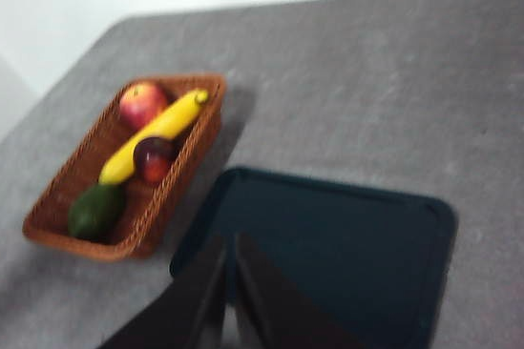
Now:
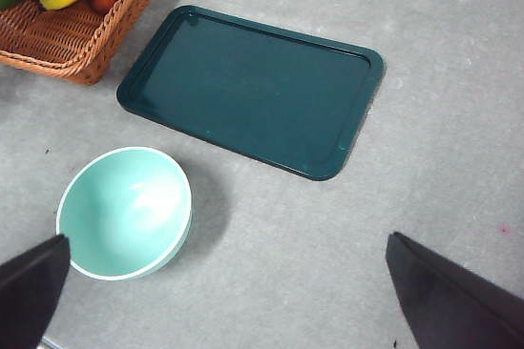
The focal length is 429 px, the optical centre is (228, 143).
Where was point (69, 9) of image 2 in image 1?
[124, 184]
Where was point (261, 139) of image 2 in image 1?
hidden
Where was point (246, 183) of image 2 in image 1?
out of view
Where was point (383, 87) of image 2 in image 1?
[459, 241]
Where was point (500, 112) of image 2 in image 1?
out of view
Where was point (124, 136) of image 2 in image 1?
hidden
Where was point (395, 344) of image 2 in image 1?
out of view
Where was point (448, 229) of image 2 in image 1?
out of view
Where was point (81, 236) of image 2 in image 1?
out of view
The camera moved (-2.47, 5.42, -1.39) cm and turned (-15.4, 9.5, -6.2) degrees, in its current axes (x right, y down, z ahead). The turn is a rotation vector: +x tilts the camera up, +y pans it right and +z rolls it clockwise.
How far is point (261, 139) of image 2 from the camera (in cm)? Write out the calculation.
Same point in image 1: hidden, so can't triangulate
Depth ~ 43.9 cm
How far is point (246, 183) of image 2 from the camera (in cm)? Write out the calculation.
Same point in image 1: out of view, so can't triangulate
Depth ~ 42.3 cm
